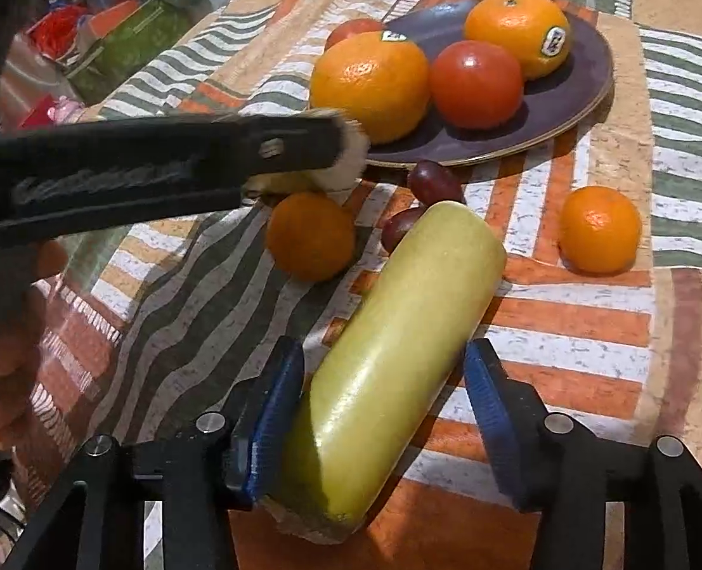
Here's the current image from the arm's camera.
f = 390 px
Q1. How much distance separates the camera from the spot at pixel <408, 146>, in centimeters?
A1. 17.3 cm

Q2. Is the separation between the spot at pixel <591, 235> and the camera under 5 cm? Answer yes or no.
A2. no

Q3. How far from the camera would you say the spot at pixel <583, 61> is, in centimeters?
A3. 14.9 cm

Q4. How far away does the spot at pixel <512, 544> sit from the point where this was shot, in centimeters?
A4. 8.0 cm

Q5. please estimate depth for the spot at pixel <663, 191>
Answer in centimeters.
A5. 12.0 cm

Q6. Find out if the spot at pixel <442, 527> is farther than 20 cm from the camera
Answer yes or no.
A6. no

